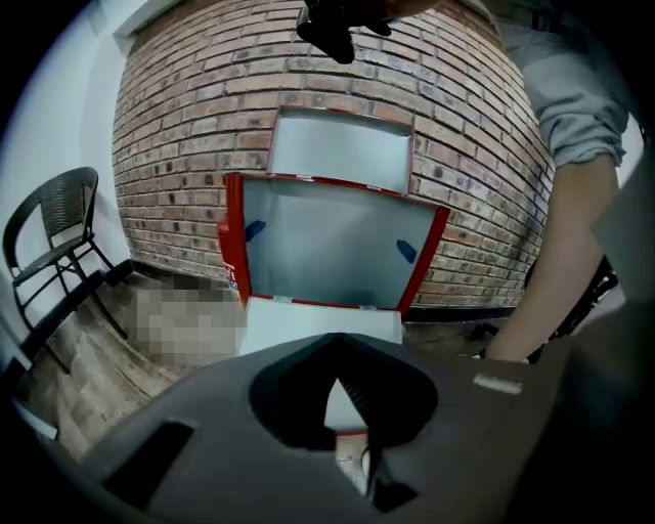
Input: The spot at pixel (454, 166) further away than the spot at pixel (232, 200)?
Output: yes
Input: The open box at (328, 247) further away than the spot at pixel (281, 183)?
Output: yes
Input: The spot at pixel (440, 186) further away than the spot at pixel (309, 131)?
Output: yes
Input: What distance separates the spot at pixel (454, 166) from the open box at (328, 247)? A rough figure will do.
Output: 19 inches
